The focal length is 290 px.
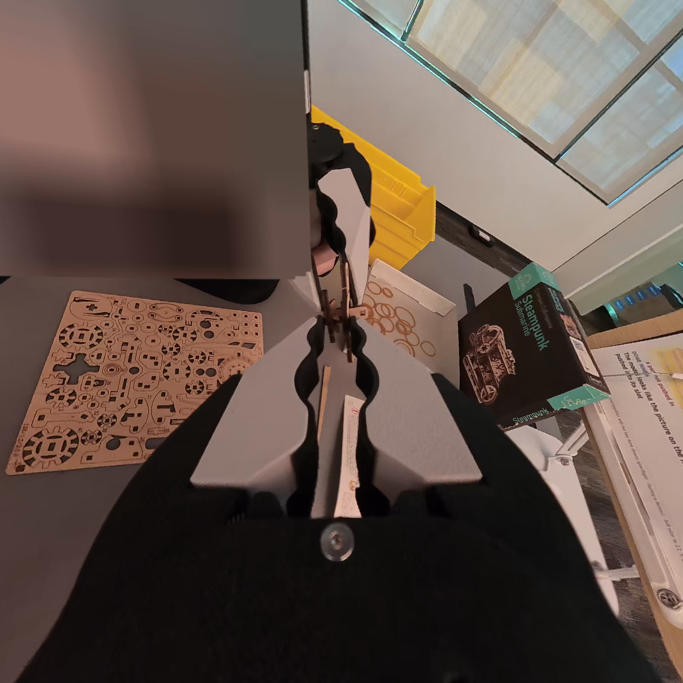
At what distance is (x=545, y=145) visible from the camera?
2356 mm

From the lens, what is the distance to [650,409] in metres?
0.290

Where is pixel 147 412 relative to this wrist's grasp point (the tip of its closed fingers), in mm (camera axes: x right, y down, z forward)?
(-170, 75, 99)

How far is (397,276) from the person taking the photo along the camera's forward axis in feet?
1.618

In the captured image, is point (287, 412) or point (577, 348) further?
point (577, 348)

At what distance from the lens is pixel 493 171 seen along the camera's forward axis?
2.497 meters

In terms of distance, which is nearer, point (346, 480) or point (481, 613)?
point (481, 613)

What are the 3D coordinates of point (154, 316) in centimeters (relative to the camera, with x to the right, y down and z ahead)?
(-19.5, -2.6, 29.9)

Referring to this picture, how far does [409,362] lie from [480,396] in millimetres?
334

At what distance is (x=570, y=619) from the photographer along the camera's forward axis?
4.2 centimetres

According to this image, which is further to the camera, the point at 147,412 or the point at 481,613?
the point at 147,412

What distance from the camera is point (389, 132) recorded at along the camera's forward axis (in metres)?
2.362

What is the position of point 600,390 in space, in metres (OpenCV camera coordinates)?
(0.249, 0.047, 0.275)

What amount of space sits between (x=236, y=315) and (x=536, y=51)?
294.1 cm

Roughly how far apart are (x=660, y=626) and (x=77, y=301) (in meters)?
0.566

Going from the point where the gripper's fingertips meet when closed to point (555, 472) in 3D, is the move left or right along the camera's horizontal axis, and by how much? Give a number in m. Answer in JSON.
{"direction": "right", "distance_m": 0.326}

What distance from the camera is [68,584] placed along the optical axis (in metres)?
0.186

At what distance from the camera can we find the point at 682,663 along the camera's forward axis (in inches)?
8.15

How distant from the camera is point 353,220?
0.168 m

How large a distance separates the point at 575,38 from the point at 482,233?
4.307 ft

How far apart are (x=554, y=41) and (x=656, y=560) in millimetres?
3011

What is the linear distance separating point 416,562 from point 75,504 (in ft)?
0.886

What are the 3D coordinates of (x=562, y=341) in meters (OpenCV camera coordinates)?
(0.237, 0.000, 0.306)

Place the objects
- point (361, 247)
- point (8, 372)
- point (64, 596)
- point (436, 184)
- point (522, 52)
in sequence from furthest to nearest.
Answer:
point (436, 184), point (522, 52), point (8, 372), point (64, 596), point (361, 247)

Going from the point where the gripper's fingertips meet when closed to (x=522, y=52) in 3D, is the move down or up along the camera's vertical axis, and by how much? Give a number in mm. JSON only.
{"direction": "up", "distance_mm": 1984}

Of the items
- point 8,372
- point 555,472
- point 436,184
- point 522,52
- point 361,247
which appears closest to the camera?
point 361,247

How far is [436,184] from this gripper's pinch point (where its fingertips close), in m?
2.972
